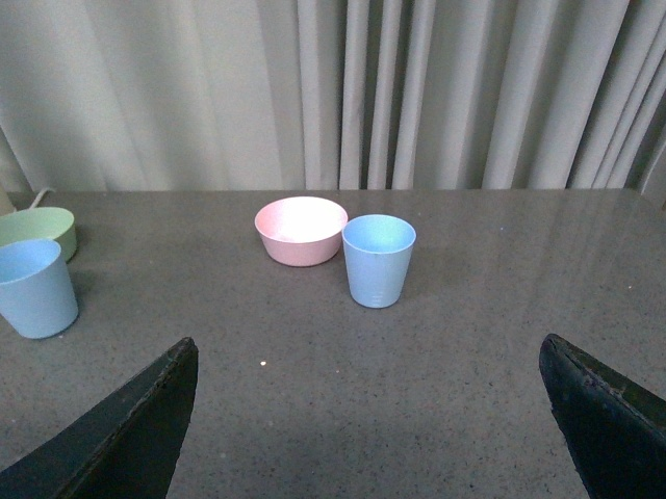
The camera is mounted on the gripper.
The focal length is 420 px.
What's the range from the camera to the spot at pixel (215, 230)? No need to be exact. 60 centimetres
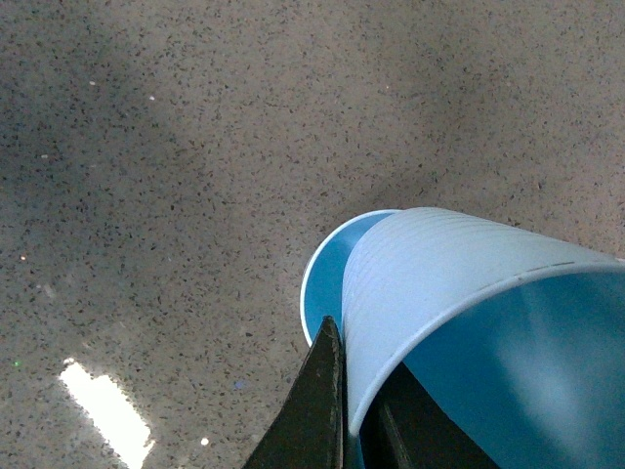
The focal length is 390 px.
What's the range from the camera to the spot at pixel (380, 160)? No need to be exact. 24 centimetres
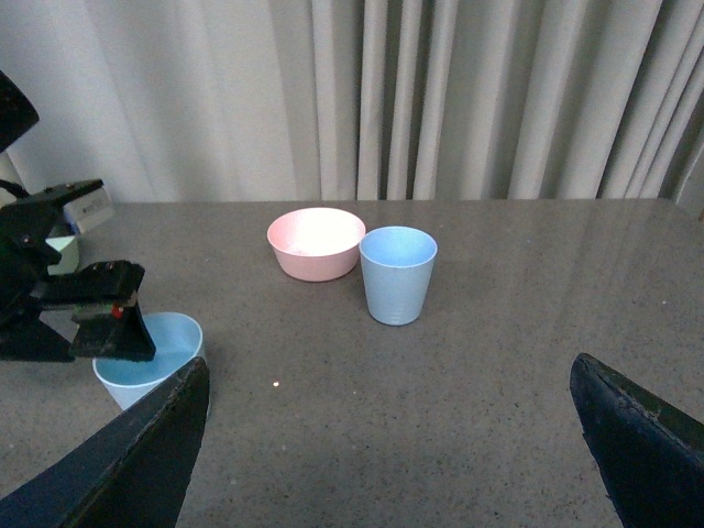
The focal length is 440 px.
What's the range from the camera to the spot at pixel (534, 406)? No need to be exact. 37 centimetres
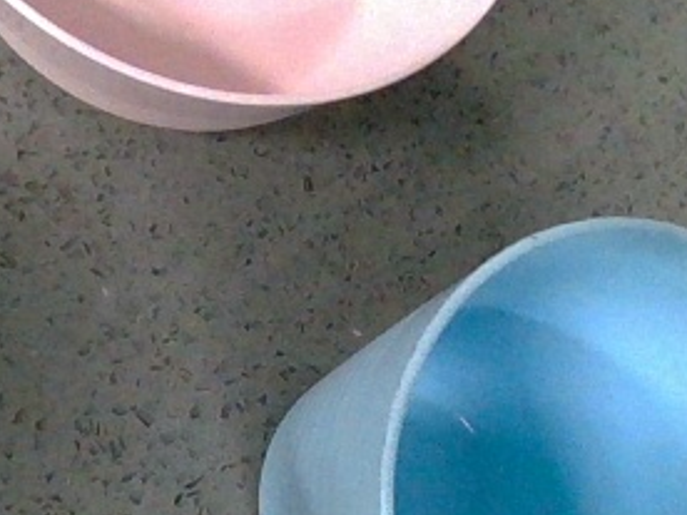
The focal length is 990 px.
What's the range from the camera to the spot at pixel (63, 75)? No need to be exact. 18 centimetres
